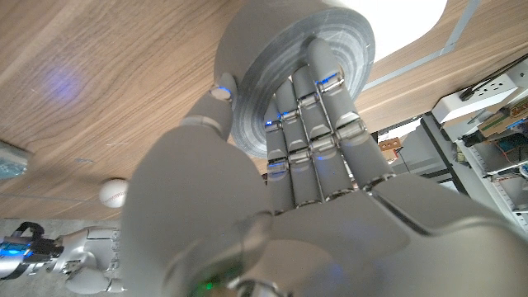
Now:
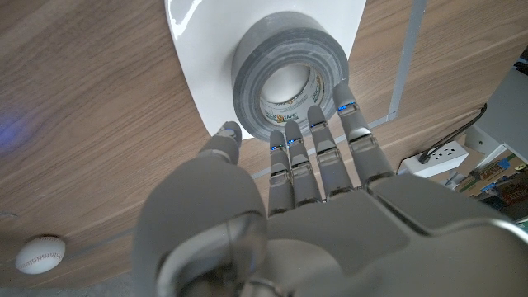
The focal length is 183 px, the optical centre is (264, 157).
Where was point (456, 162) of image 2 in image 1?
[500, 98]
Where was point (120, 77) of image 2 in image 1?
[190, 22]
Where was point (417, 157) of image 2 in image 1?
[458, 94]
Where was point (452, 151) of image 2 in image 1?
[499, 85]
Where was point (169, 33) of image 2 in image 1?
out of view
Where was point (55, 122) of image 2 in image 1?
[128, 73]
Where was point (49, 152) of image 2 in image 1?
[122, 103]
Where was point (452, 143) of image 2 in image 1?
[502, 77]
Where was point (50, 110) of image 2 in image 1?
[125, 62]
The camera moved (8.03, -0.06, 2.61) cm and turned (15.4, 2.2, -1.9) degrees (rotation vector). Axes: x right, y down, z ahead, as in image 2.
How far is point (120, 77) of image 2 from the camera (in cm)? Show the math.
In image 1: (190, 22)
Lens distortion: small, but non-square pixels can throw off triangulation
Depth ≈ 22.1 cm
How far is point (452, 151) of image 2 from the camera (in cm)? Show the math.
In image 1: (499, 85)
Lens distortion: small, but non-square pixels can throw off triangulation
Depth ≈ 48.0 cm
